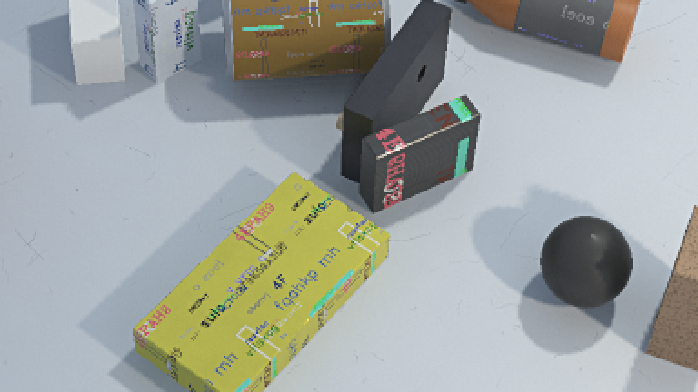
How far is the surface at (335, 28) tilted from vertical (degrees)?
40
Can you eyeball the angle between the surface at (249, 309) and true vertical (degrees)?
90
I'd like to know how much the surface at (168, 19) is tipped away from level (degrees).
90
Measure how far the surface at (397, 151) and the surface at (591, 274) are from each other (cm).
14.3
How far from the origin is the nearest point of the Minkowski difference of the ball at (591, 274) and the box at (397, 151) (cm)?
8.2
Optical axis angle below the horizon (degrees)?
54
